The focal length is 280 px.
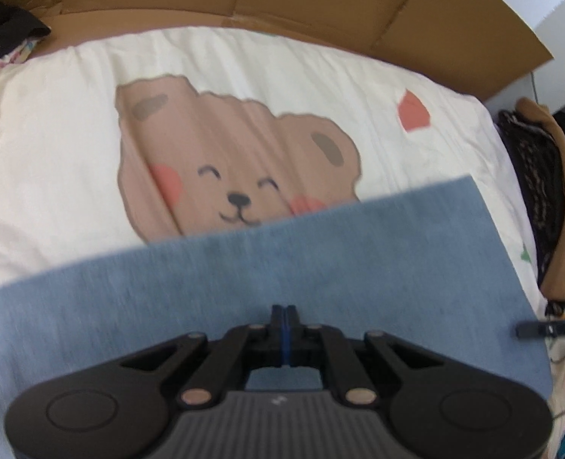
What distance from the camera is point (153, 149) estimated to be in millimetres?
174

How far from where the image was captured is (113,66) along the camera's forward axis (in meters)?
0.187

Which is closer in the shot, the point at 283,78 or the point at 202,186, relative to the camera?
the point at 202,186

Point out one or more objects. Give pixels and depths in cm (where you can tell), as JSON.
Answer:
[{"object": "bed cover", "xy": [73, 132], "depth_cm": 15.9}, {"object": "blue cloth", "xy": [319, 265]}]

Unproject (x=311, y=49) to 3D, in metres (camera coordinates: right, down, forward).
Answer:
(0.034, -0.210, 0.278)

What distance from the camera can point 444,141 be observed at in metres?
0.291

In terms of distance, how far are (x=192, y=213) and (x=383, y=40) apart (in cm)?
34.5

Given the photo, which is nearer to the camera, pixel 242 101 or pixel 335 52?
pixel 242 101

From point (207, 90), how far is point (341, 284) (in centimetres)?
18.3

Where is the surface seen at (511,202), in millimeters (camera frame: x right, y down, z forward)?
(320, -43, 296)

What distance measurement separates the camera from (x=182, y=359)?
0.234 ft

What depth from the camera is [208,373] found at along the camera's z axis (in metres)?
0.065

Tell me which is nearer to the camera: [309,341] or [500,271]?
[309,341]

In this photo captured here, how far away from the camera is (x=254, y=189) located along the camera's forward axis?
0.188m

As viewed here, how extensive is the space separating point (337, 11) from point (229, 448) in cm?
40.4

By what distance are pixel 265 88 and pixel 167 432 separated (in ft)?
0.820

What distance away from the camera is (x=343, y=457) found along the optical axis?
0.038 metres

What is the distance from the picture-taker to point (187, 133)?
0.187m
